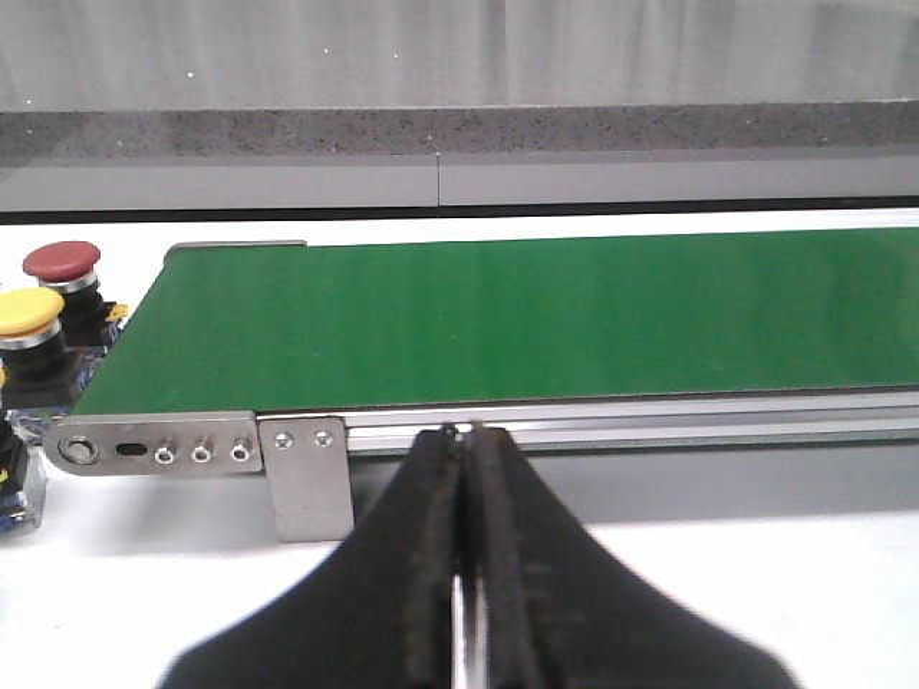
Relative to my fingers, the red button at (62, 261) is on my left.
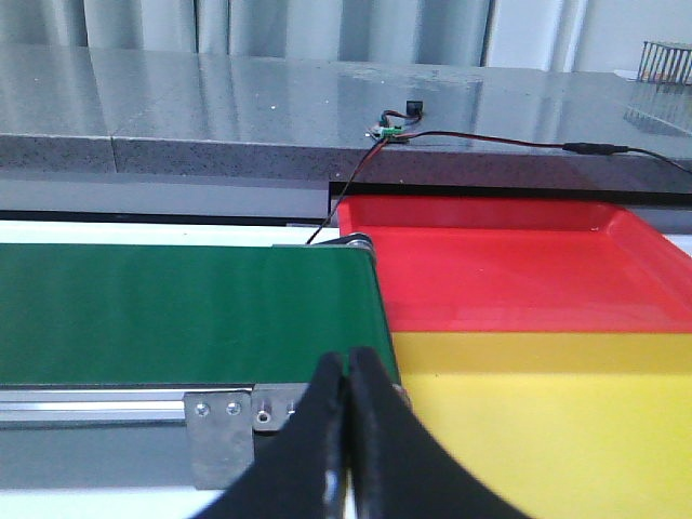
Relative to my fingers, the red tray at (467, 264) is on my right.
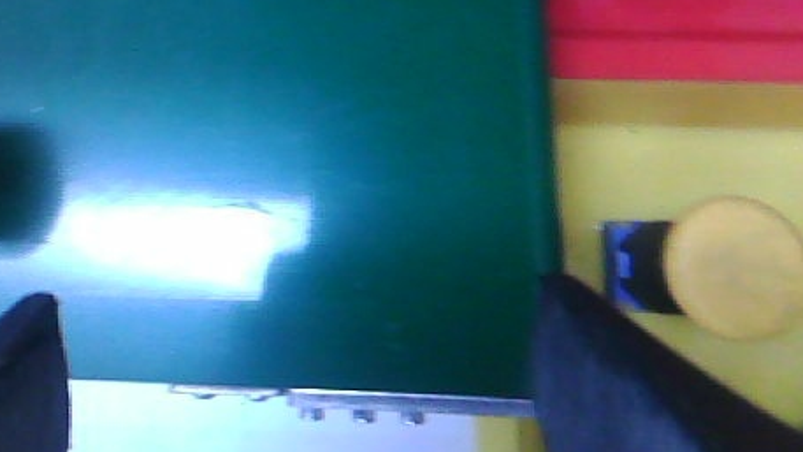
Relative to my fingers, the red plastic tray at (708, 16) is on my right.
